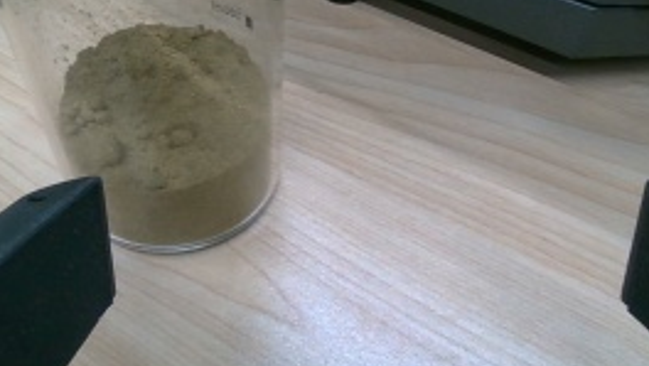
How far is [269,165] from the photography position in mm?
166

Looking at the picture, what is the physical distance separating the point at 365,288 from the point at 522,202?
6.9 centimetres

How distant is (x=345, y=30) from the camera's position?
258 mm

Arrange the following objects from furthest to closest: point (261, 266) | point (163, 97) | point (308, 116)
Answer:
point (308, 116), point (261, 266), point (163, 97)

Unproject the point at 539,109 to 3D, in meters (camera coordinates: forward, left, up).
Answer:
(0.226, -0.091, 0.031)

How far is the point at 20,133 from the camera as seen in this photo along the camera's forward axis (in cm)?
19.2

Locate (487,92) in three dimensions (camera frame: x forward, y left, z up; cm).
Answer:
(23.2, -7.1, 4.0)

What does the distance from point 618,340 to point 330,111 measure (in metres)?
0.125

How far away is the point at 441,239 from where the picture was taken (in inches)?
6.87

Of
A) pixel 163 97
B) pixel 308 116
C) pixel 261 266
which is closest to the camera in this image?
pixel 163 97

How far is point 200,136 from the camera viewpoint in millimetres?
135

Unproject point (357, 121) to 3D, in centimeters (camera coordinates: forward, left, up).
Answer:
(21.1, -1.3, 2.4)

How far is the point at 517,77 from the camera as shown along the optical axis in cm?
24.1

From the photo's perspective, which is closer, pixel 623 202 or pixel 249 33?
pixel 249 33

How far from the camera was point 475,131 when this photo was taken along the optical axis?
21.3cm

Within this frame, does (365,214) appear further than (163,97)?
Yes

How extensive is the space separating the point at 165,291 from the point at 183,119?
0.177ft

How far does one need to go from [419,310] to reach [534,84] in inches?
5.25

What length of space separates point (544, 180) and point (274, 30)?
0.390 feet

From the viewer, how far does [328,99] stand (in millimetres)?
220

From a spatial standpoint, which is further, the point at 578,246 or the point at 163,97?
the point at 578,246

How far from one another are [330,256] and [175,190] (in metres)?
0.052

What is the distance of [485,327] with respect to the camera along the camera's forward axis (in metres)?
0.154
